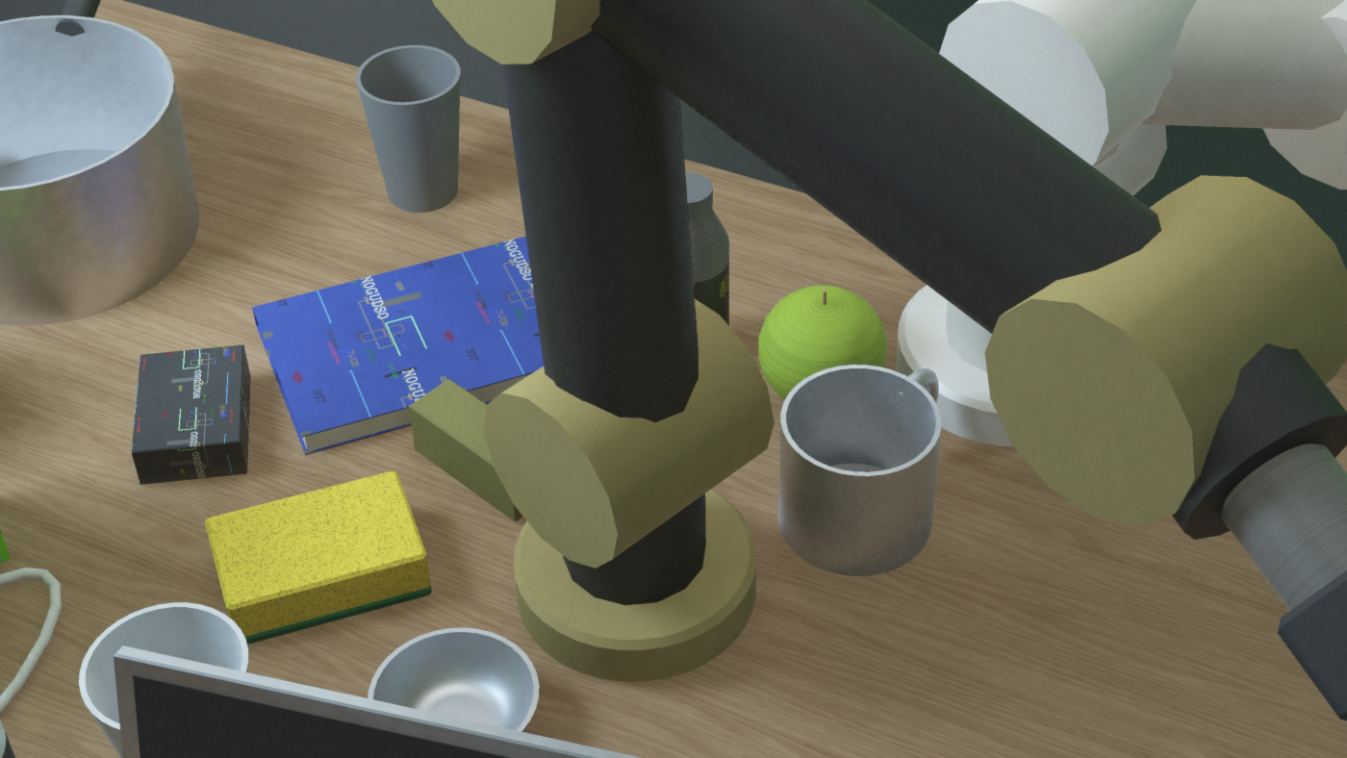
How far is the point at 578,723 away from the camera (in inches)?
44.37

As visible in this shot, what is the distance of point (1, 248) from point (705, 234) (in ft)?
1.50

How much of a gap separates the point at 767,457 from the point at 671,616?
0.17 m

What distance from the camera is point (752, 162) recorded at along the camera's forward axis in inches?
102.28

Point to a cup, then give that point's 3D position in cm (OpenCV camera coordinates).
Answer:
(416, 126), at (-17.4, -17.1, 139.8)

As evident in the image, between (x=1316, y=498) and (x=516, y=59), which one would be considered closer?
(x=1316, y=498)

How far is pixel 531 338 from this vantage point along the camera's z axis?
1334mm

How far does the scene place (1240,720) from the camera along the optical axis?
1.12m

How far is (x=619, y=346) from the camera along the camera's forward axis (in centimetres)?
101.8

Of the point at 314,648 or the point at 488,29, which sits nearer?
the point at 488,29

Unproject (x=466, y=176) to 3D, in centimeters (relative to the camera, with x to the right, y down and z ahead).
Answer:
(-14.9, -14.6, 148.9)

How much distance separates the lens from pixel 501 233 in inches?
56.70

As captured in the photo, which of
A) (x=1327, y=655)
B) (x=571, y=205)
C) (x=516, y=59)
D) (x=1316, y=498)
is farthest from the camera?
(x=571, y=205)

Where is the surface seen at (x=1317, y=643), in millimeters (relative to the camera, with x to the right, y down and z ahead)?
(232, 95, 745)

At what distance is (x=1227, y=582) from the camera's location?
119.3 centimetres

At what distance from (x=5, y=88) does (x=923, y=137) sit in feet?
2.81

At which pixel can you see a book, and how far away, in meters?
[401,341], 1.334 meters

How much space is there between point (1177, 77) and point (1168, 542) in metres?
0.28

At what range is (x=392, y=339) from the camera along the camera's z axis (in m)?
1.34
